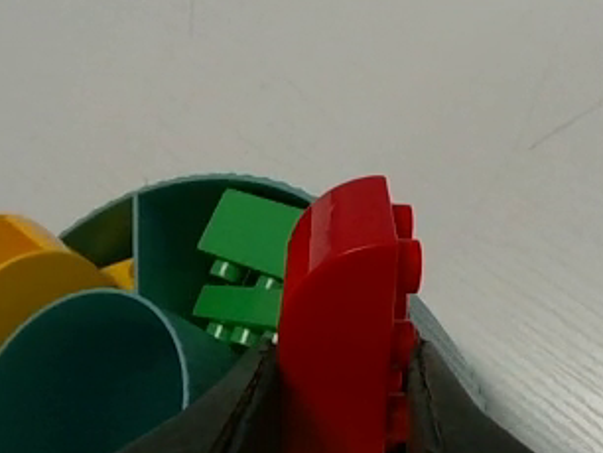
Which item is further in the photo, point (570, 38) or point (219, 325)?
point (570, 38)

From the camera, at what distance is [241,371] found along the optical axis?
12.6 centimetres

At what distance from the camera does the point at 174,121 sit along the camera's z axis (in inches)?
15.00

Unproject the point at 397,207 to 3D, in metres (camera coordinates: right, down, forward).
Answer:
(0.017, -0.003, 0.137)

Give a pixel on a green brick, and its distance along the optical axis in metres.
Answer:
(243,262), 0.206 metres

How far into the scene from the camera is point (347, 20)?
0.358 m

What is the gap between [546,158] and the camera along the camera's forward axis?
27.9 cm

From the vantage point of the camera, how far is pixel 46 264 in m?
0.202

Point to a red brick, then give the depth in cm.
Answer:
(351, 280), 12.4 cm

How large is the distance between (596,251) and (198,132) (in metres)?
0.195

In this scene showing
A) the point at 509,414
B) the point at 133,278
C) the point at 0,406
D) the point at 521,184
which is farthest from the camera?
the point at 521,184

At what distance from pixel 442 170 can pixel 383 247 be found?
183 millimetres

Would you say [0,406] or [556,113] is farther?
[556,113]

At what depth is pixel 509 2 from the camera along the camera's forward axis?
32.0 centimetres

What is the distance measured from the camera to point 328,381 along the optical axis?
13.0cm

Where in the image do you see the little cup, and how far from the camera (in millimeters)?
[75,392], 201 millimeters

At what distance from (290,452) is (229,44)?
0.936 ft

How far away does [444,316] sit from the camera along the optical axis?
271mm

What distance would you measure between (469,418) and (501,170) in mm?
199

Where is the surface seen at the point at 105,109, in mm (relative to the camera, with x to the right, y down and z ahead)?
(-99, -59, 410)
